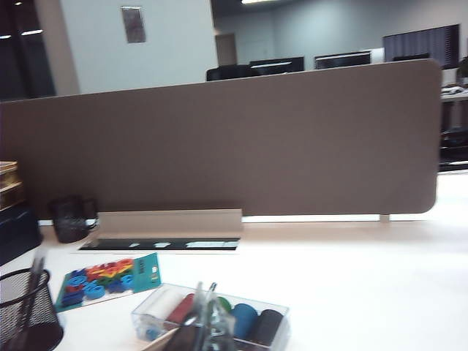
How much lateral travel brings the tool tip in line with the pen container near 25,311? 27.0 cm to the left
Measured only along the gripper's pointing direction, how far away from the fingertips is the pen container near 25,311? 20.6 cm
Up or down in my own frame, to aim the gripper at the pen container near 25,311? down
